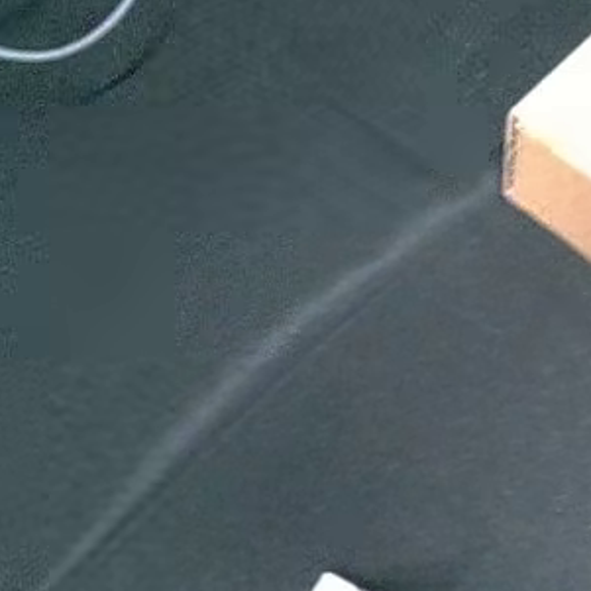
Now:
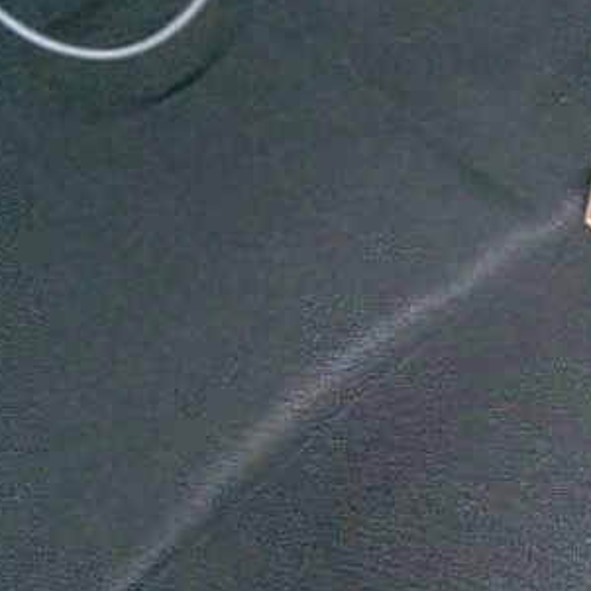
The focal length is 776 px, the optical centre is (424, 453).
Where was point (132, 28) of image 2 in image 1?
[68, 27]
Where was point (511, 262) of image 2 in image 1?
[434, 235]
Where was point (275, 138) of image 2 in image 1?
[210, 126]
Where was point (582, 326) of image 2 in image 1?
[500, 294]
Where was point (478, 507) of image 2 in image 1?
[405, 466]
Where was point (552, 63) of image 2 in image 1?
[472, 41]
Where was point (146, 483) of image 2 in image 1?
[100, 457]
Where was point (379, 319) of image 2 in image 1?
[311, 295]
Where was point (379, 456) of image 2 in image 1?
[314, 423]
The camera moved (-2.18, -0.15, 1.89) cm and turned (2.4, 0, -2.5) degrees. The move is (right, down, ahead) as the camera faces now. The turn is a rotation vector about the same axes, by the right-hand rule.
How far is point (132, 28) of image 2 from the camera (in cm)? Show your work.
Same point in image 1: (68, 27)
Lens distortion: small
With the camera's turn undone = (68, 27) rotated by (-2.4, 0, 2.5) degrees = (94, 54)
Parallax in x = 94 − 132 = -38 px
Pixels from centre = 94 − 424 = -330 px
Depth = (focal length × move right − pixels from centre × move ahead) / parallax = (776 × (-2.18) − (-330) × 1.89) / (-38) = (-1691.68 − (-623.7)) / (-38) = -1067.98 / (-38) = 28.1 cm
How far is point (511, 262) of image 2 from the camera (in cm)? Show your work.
Same point in image 1: (434, 235)
Lens distortion: small
With the camera's turn undone = (434, 235) rotated by (-2.4, 0, 2.5) degrees = (443, 270)
Parallax in x = 443 − 511 = -68 px
Pixels from centre = 443 − 424 = 19 px
Depth = (focal length × move right − pixels from centre × move ahead) / parallax = (776 × (-2.18) − 19 × 1.89) / (-68) = (-1691.68 − 35.91) / (-68) = -1727.59 / (-68) = 25.4 cm
